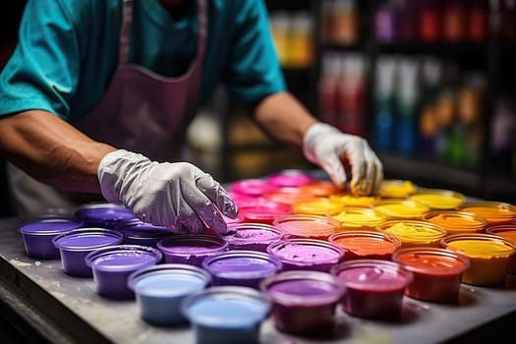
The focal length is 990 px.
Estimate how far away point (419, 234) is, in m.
1.165
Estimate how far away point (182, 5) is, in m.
1.498
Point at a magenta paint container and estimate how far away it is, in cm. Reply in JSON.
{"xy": [304, 302], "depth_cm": 94.0}
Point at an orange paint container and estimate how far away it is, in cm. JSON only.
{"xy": [432, 272], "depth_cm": 102.8}
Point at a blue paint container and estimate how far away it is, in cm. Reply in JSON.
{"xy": [166, 291], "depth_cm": 97.6}
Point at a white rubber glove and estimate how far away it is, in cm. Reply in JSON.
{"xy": [165, 193], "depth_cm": 112.3}
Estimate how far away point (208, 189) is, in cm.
115.2
